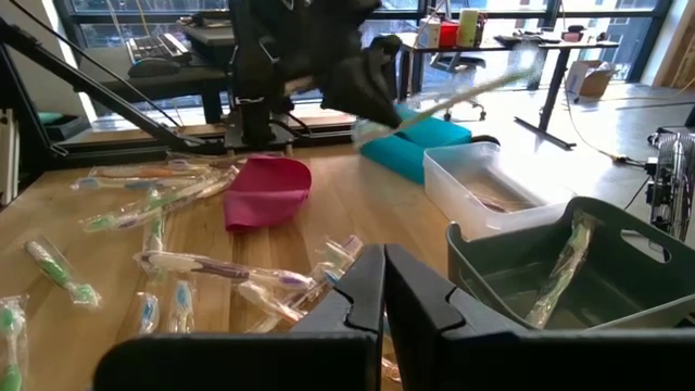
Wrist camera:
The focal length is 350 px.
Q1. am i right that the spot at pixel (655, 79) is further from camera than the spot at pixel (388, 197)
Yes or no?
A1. yes

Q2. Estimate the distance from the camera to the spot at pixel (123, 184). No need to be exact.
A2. around 55 centimetres

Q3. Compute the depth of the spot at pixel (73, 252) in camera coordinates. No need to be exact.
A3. around 41 centimetres

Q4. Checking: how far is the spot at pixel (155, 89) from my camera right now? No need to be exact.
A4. around 91 centimetres

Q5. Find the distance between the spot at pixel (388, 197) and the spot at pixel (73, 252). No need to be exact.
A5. around 41 centimetres

